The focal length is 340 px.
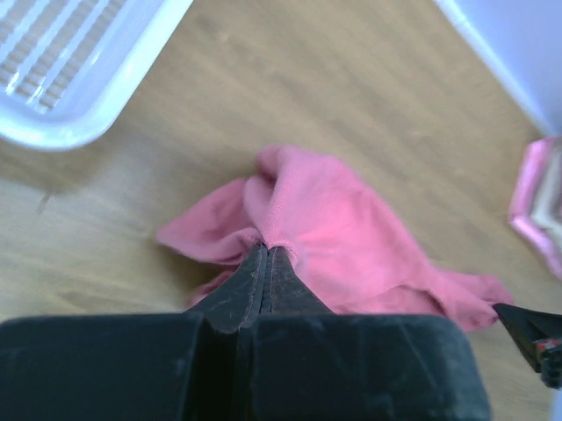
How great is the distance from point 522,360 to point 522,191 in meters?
0.30

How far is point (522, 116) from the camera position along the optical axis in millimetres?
652

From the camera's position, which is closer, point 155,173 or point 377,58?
point 155,173

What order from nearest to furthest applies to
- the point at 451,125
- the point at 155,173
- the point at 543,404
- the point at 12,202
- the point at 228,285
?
the point at 228,285, the point at 12,202, the point at 155,173, the point at 451,125, the point at 543,404

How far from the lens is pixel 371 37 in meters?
0.45

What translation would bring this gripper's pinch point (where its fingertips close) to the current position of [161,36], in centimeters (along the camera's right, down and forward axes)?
(-7.0, -12.7, 6.2)

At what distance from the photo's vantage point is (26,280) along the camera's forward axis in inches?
10.18

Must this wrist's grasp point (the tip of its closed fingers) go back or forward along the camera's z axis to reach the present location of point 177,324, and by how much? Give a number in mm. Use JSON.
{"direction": "back", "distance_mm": 115}

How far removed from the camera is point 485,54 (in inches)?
23.46

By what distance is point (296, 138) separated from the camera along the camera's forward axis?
386 millimetres

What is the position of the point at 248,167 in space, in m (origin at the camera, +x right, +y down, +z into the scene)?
(-0.036, -0.050, 0.355)

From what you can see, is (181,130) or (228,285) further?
(181,130)

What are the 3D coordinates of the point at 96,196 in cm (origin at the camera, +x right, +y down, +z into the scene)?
(-15.6, -1.5, 28.4)

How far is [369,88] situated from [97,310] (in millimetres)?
396

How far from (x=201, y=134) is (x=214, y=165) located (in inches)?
1.25

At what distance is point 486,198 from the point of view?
574 mm

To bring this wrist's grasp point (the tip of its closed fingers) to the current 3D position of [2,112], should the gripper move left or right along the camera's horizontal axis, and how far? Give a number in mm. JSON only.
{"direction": "left", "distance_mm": 137}

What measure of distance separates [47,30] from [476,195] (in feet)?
1.94

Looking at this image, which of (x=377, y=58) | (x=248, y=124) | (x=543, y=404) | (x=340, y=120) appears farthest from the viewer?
(x=543, y=404)

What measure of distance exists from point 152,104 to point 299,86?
0.17m

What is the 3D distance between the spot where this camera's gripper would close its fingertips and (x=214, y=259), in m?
0.13

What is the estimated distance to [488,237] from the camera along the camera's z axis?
57.4 centimetres

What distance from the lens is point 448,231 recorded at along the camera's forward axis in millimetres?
518

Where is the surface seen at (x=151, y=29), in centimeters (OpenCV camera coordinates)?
(-8.0, -11.3, 20.7)

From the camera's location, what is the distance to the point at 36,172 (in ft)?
0.87

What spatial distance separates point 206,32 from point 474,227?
1.594 ft

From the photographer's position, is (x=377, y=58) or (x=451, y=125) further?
(x=451, y=125)
